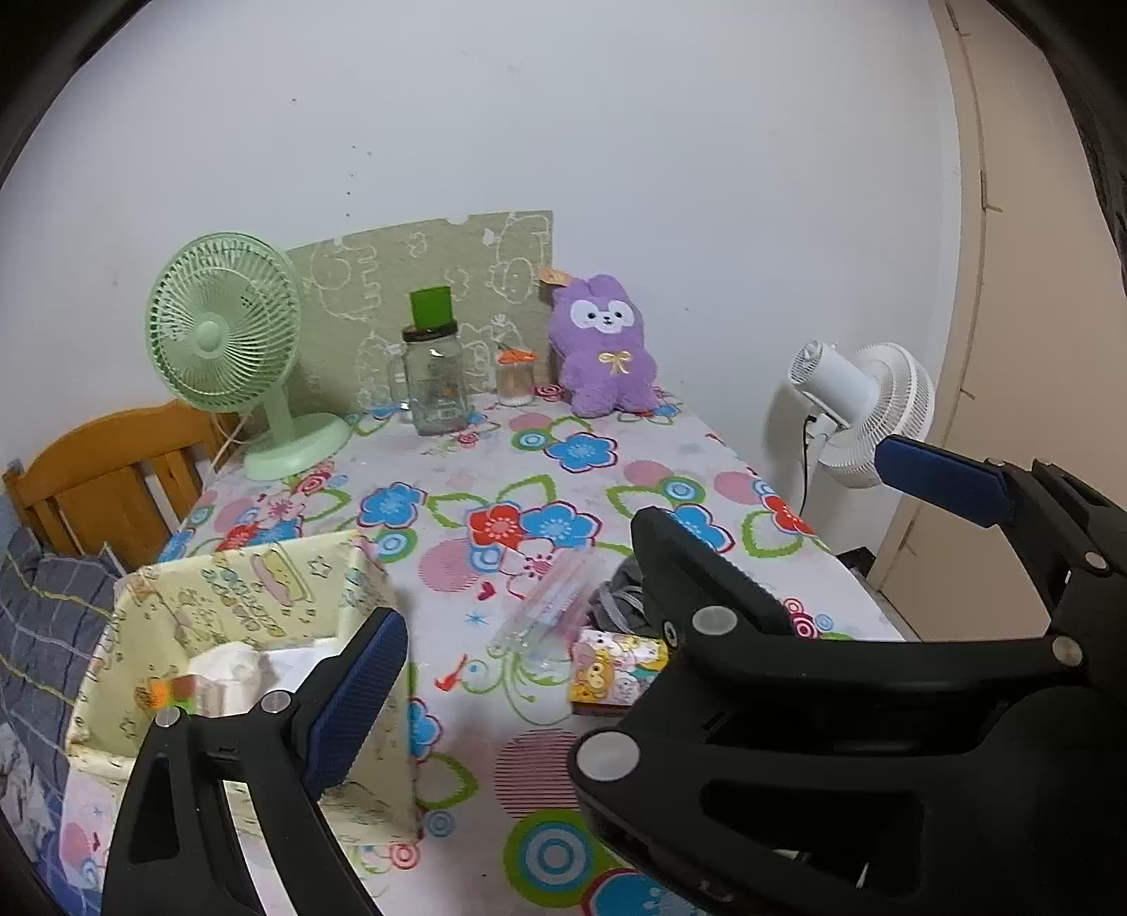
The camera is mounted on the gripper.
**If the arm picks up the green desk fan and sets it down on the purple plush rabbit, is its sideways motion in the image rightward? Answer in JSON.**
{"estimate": "yes"}

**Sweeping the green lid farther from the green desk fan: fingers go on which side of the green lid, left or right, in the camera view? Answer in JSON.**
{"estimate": "left"}

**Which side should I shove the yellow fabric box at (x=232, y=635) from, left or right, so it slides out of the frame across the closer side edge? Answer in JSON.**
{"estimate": "right"}

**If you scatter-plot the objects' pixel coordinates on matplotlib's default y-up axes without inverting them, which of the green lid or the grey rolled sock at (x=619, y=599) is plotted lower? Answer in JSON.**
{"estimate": "the green lid"}

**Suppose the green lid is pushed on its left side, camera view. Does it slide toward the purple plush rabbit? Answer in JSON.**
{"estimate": "yes"}

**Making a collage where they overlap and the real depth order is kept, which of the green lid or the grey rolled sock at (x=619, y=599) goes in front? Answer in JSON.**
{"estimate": "the grey rolled sock"}

